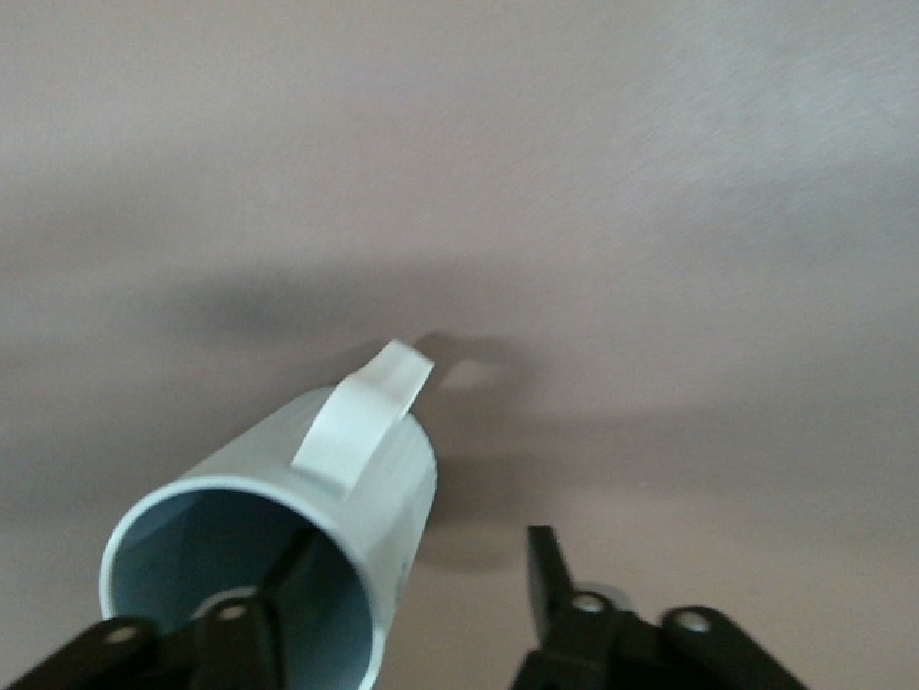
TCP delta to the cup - left by 0.02m / up by 0.03m / back by 0.01m
